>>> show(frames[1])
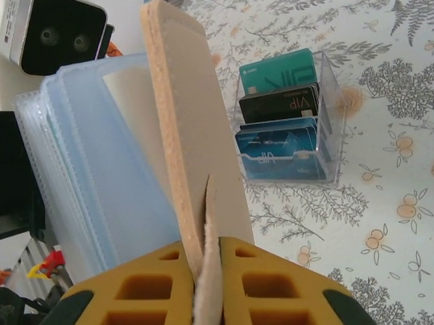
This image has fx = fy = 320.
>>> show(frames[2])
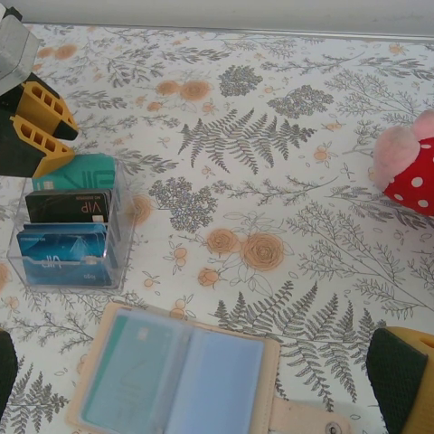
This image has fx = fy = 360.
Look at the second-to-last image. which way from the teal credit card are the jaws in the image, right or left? left
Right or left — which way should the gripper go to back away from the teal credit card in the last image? right
